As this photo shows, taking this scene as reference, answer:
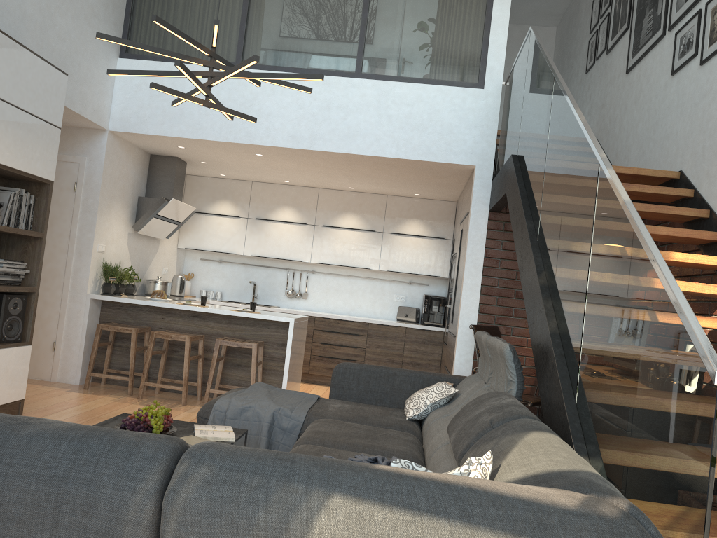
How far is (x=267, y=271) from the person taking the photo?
812cm

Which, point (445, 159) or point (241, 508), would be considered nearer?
point (241, 508)

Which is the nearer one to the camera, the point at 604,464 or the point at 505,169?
the point at 604,464

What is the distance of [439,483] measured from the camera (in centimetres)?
133

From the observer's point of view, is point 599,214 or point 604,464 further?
point 599,214

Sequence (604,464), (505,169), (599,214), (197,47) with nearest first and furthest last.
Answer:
(604,464) → (599,214) → (197,47) → (505,169)

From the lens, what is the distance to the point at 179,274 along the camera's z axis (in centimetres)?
757

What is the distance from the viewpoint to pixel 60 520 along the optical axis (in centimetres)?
130

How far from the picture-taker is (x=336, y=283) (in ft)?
26.4

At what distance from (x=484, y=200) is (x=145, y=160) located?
145 inches

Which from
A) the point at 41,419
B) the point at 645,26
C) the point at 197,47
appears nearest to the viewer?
the point at 41,419

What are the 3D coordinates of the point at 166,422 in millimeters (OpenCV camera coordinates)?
(-938, 753, 3042)

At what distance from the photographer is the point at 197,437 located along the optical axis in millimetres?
2954

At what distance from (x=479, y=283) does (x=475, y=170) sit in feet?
3.32

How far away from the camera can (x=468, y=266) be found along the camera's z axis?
554 centimetres

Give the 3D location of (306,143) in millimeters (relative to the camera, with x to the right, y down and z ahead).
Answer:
(-480, -1149, 5710)

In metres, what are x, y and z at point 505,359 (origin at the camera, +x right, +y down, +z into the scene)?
(0.70, 0.43, 2.96)

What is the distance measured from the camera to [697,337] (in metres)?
1.43

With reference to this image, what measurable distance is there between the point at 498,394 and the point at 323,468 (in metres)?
1.63

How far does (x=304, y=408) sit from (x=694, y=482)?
2.60 meters

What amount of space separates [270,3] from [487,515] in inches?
220

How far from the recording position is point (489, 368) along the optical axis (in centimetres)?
367

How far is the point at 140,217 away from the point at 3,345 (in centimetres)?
269
